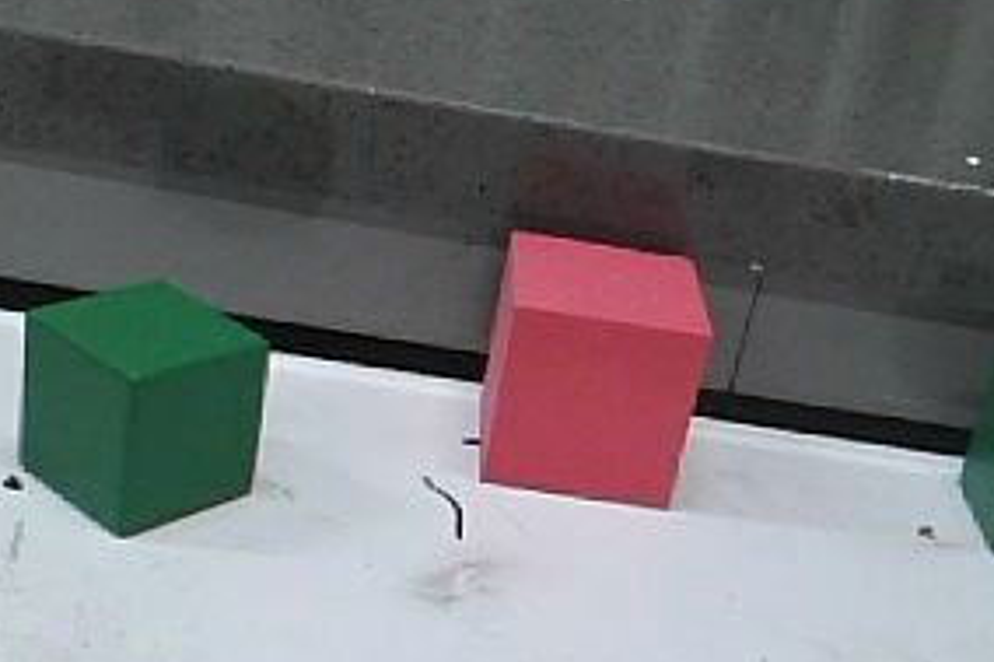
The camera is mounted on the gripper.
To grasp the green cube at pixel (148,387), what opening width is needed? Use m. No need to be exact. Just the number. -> 0.06
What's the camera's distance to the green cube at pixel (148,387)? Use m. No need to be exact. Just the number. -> 0.45
